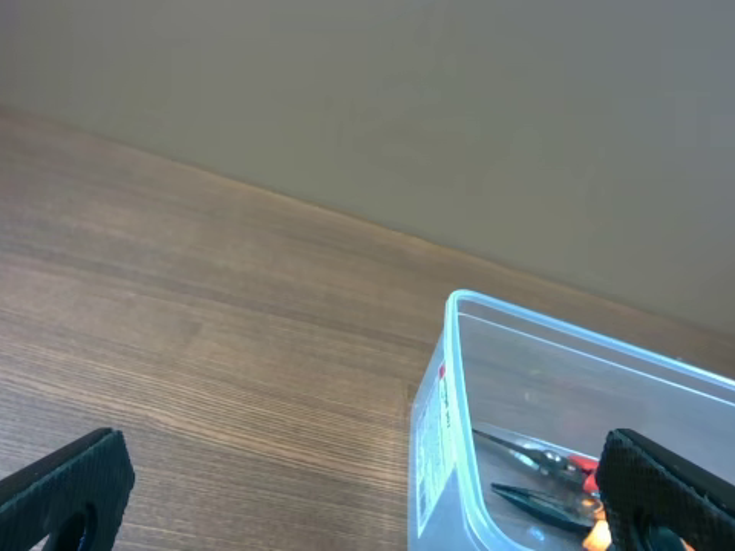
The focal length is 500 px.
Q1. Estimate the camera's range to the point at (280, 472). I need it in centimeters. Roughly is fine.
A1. It's about 29 centimeters away.

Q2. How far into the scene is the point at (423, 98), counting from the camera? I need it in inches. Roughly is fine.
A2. About 22 inches.

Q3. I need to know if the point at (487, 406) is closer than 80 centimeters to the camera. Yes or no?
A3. yes

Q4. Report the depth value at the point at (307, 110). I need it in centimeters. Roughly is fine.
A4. Its depth is about 57 centimeters.

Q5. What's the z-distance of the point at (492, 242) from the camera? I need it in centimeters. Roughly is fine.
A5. Maybe 64 centimeters.

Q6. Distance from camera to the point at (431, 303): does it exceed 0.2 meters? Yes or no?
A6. yes

